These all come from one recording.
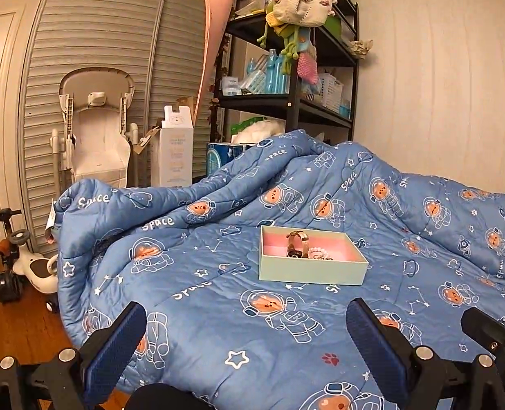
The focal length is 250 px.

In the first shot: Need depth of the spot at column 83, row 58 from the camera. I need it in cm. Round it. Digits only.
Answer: 108
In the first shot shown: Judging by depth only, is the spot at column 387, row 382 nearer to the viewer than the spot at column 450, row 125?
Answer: Yes.
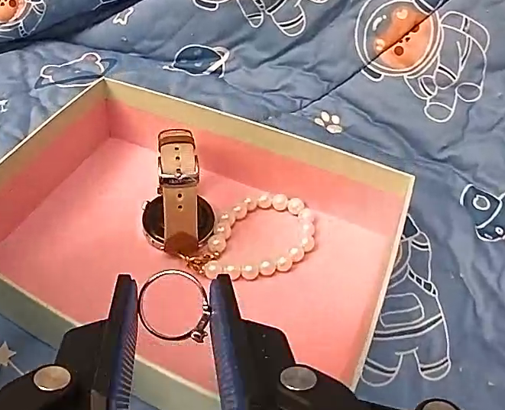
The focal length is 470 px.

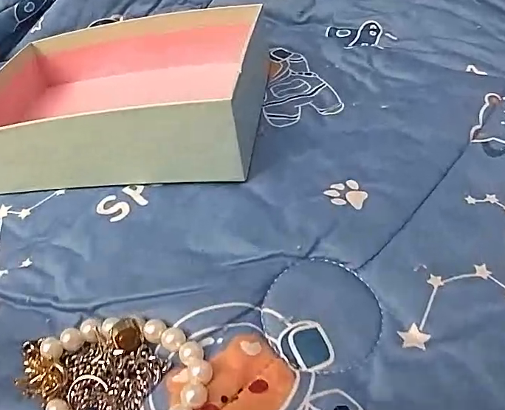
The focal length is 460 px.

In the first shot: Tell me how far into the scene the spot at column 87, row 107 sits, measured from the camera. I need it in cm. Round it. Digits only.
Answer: 114
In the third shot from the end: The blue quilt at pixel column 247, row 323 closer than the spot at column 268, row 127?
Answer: Yes.
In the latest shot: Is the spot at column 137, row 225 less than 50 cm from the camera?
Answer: Yes.
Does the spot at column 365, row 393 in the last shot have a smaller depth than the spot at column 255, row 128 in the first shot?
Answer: Yes.
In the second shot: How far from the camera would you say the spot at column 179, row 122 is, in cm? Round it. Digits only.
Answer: 28
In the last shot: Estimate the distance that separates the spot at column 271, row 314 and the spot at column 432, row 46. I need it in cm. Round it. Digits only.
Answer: 28
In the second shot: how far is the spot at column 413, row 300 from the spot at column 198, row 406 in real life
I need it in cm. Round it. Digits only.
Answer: 13
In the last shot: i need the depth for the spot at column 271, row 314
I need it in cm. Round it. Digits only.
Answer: 18
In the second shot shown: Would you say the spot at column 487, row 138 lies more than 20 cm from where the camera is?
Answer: Yes.
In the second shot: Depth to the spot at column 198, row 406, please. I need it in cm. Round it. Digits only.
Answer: 16
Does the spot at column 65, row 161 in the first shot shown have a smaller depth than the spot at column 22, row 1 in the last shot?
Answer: No.
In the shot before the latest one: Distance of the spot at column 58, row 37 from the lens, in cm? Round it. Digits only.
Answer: 38
